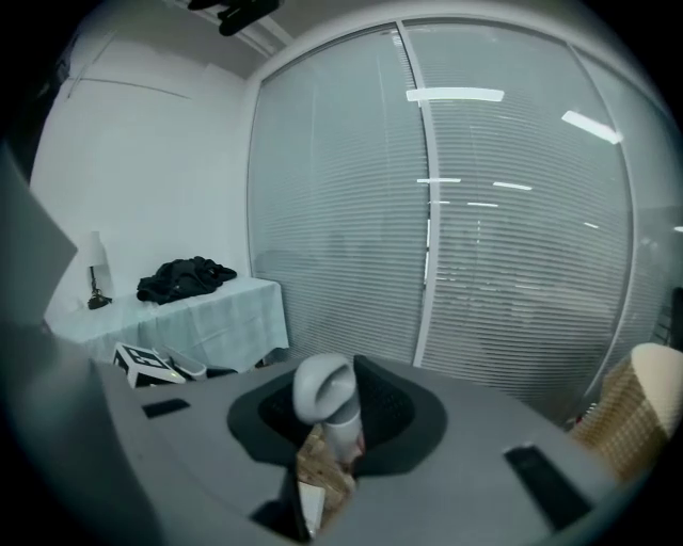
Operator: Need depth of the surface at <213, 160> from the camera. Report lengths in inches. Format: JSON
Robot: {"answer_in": 34.1}
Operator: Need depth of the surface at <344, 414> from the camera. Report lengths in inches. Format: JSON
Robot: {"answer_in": 3.3}
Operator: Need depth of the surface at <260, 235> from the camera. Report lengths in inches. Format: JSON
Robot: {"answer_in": 37.1}
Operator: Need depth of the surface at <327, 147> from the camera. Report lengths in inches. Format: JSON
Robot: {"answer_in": 25.8}
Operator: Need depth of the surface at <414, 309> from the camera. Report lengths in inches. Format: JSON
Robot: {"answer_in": 24.4}
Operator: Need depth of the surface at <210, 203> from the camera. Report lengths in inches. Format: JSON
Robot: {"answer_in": 36.7}
